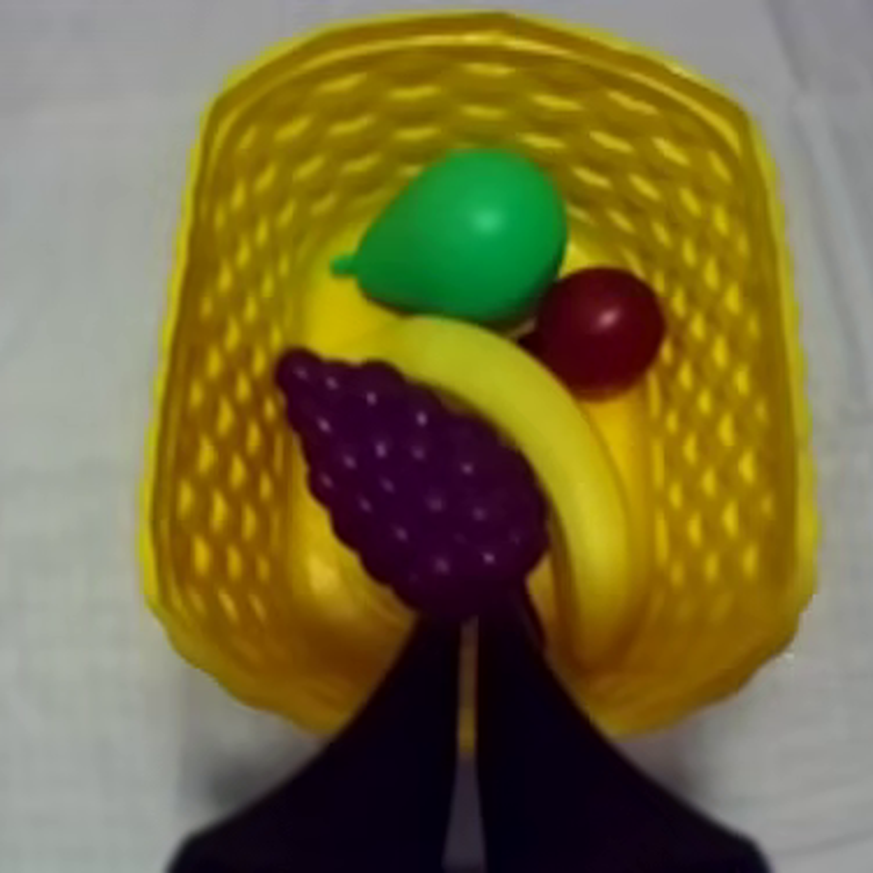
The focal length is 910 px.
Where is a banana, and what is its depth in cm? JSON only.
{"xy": [570, 477], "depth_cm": 29.1}
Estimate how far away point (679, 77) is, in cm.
26.7
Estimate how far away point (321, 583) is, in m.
0.303
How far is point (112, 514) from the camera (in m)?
0.313
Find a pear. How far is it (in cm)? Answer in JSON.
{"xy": [465, 231], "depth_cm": 29.6}
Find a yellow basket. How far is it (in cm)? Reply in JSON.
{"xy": [198, 302], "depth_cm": 24.7}
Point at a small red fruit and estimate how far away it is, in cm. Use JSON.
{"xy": [600, 326], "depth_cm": 30.8}
